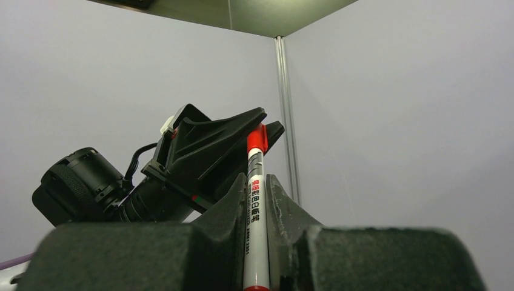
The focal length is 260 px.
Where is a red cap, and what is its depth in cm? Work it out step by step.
Location: (257, 136)
Opposite edges: (247, 138), (267, 138)
Apparent size = 267 - 247 = 20 px
True size ≈ 1.5 cm
Depth = focal length * true size / apparent size = 260 * 1.5 / 20 = 19.5 cm
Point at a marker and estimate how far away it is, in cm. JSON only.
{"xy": [256, 271], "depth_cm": 8.4}
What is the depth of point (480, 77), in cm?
57.2
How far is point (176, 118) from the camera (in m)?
0.279
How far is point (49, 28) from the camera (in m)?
0.598
